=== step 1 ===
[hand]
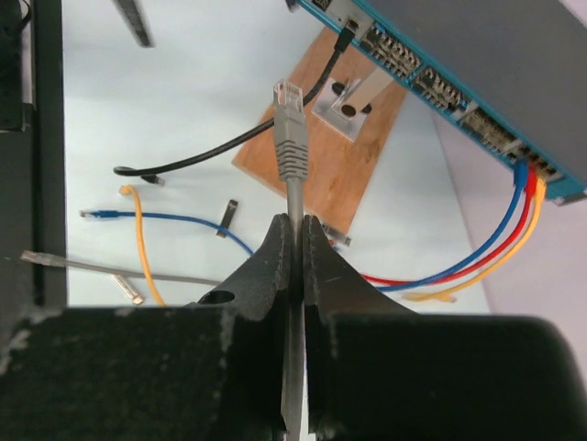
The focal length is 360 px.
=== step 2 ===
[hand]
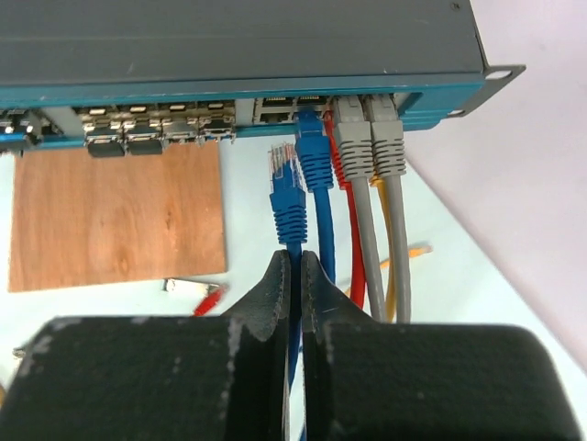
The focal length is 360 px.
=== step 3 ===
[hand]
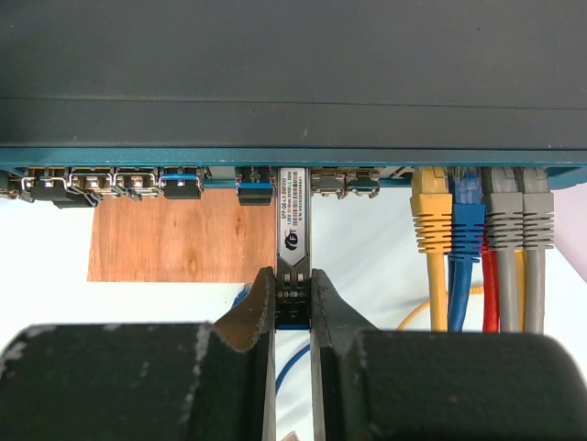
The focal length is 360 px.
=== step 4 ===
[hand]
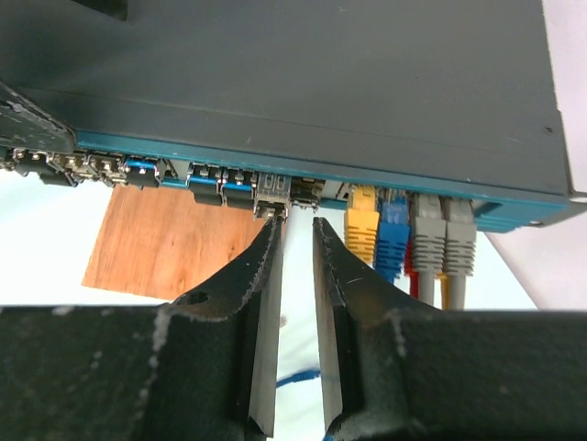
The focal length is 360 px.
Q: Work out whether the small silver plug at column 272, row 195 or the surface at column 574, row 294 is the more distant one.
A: The surface at column 574, row 294.
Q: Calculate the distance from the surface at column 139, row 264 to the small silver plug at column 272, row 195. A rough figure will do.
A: 33 cm.
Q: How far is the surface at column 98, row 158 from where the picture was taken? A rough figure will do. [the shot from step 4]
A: 15 cm.
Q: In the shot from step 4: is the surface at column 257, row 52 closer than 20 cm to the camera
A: Yes.
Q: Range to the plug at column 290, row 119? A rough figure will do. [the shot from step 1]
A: 14 cm.
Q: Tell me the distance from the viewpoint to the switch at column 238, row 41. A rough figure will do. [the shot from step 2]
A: 13 cm.
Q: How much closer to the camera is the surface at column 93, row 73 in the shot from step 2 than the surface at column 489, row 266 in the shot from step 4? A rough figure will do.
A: 33 cm.
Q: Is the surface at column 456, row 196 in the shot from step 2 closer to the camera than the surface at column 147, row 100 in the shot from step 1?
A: Yes.
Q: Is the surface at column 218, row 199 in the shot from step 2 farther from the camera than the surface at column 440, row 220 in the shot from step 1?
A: No.
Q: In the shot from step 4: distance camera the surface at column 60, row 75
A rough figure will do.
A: 15 cm.
